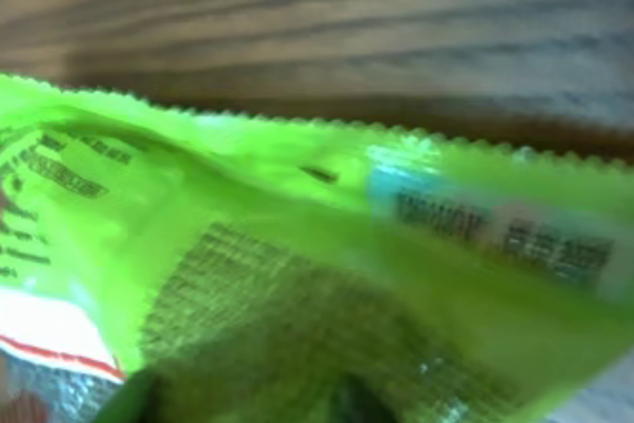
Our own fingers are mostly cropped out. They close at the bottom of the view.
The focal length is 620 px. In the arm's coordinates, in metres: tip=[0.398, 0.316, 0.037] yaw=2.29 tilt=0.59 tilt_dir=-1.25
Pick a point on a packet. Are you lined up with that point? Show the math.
Packet: pixel (259, 256)
Going straight down, the gripper lands at: (242, 407)
Gap right in the picture ≈ -0.006 m, after correcting for the viewing angle (in raw pixels, the point is right of the landing spot)
Gap up in the picture ≈ 0.019 m
Picture right, in the arm's axes = (cos(yaw), sin(yaw)) = (cos(2.29), sin(2.29)) = (-0.659, 0.752)
Picture up, in the arm's axes = (-sin(yaw), cos(yaw)) = (-0.752, -0.659)
Move = gap right · picture right + gap up · picture up = -0.006 · (-0.659, 0.752) + 0.019 · (-0.752, -0.659) = (-0.010, -0.017) m
Goal = tip + move = (0.398, 0.316) + (-0.010, -0.017) = (0.388, 0.299) m
Distance to move = √((-0.010)² + (-0.017)²) = 0.01972 m
Lined up (within 0.02 m)? 0.01972 < 0.02, so yes
